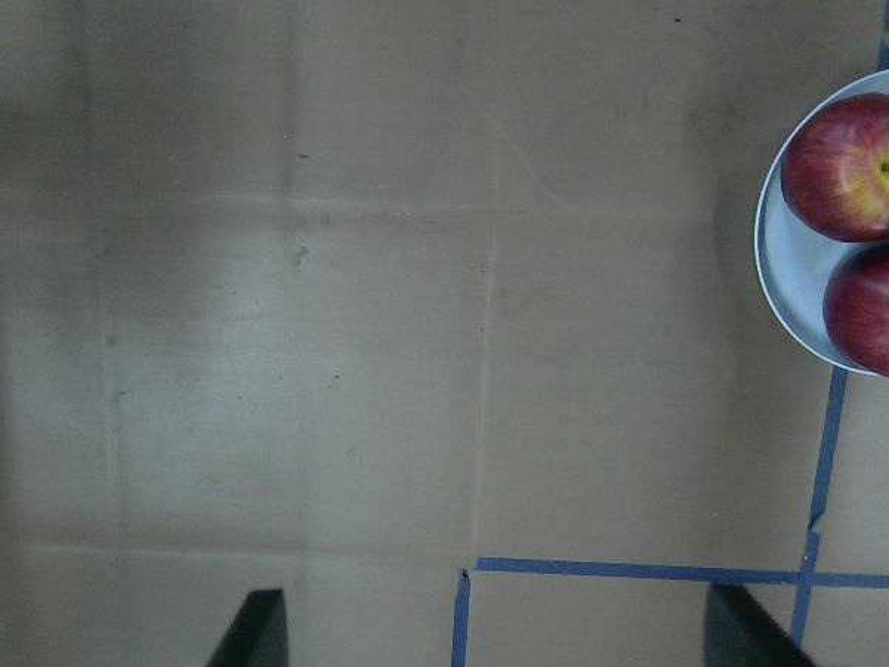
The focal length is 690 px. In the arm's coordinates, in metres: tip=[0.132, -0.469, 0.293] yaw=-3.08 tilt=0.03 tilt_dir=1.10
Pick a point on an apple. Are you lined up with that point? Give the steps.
Apple: pixel (846, 161)
Spot straight below the gripper: (469, 388)
Offset right in the picture ~ 0.196 m
Offset up in the picture ~ 0.128 m
Picture right, in the arm's axes = (cos(yaw), sin(yaw)) = (cos(-3.08), sin(-3.08)) = (-0.998, -0.062)
Picture up, in the arm's axes = (-sin(yaw), cos(yaw)) = (0.062, -0.998)
Move = offset right * picture right + offset up * picture up = 0.196 * (-0.998, -0.062) + 0.128 * (0.062, -0.998) = (-0.188, -0.140) m
Target = tip + move = (0.132, -0.469) + (-0.188, -0.140) = (-0.056, -0.609) m
Distance to move = sqrt((-0.188)**2 + (-0.140)**2) = 0.234 m
Lined up (within 0.02 m)? 0.234 >= 0.02, so no
